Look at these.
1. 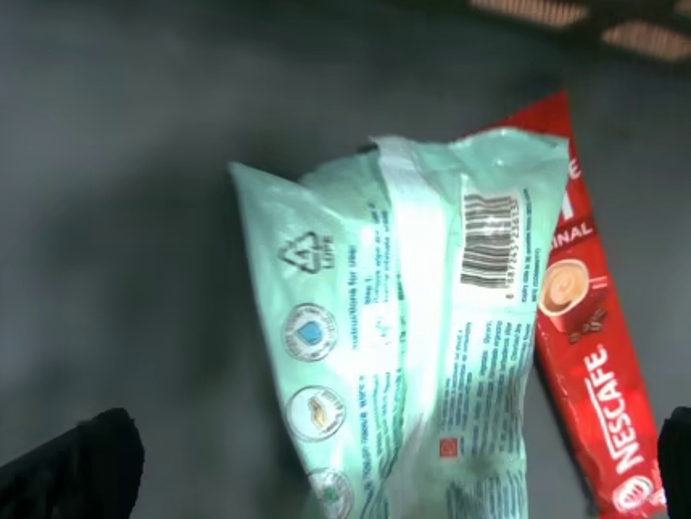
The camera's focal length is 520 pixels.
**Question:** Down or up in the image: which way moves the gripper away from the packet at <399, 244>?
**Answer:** Down.

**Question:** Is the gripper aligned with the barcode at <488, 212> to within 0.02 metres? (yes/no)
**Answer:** No.

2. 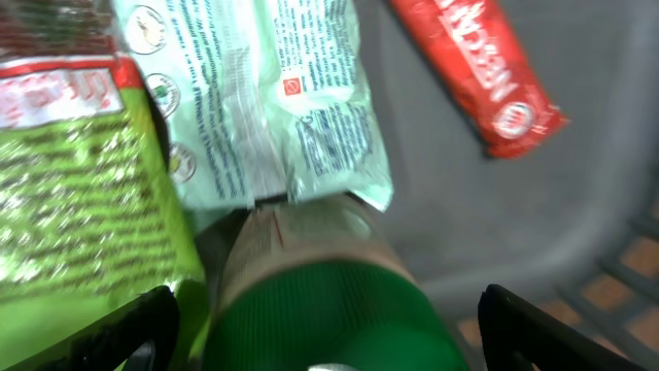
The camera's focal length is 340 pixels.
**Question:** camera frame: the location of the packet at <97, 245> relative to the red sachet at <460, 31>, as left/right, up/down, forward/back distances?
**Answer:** 0.111 metres left / 0.073 metres down / 0.034 metres back.

